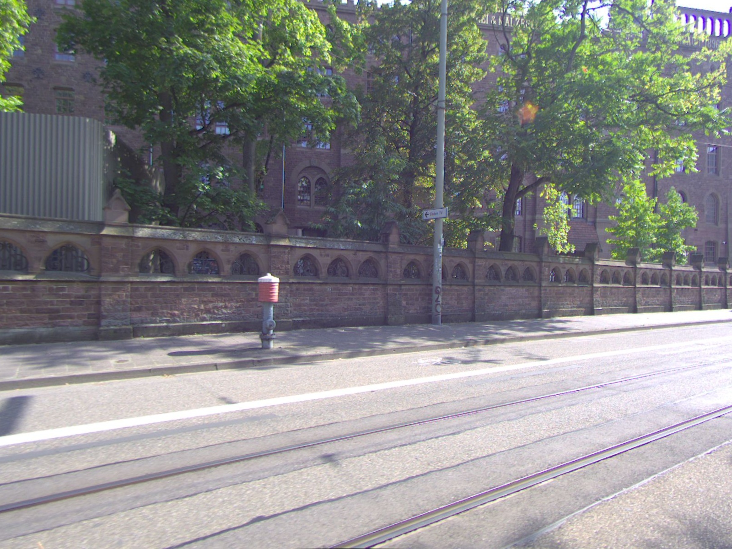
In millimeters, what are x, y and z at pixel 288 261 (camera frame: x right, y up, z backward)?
(-1895, 317, -10970)

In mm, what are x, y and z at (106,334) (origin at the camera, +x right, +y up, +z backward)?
(-5016, -1108, -8543)

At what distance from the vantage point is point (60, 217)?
830cm

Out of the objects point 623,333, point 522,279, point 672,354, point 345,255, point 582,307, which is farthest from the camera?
point 582,307

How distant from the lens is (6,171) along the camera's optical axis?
9364 mm

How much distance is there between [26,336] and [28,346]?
49cm

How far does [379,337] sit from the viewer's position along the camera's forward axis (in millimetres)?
10208

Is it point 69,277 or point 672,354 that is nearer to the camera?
point 69,277

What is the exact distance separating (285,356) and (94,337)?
368 cm

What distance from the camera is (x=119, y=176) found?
417 inches

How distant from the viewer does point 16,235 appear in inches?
309

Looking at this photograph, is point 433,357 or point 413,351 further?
point 413,351

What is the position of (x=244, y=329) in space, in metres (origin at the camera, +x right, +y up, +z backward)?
(-2.77, -1.20, -10.16)

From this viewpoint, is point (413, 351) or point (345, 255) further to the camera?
point (345, 255)

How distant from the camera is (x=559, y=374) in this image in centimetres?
713

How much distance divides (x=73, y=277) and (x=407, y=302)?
8.35m

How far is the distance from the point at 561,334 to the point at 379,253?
18.4 feet

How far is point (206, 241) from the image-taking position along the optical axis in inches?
386

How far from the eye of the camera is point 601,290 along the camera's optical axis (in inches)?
765

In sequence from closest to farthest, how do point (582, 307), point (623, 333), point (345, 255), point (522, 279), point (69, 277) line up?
point (69, 277) < point (345, 255) < point (623, 333) < point (522, 279) < point (582, 307)

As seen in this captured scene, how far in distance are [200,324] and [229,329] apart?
2.15 ft

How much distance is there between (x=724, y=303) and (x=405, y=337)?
1022 inches

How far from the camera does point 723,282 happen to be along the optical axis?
26927mm
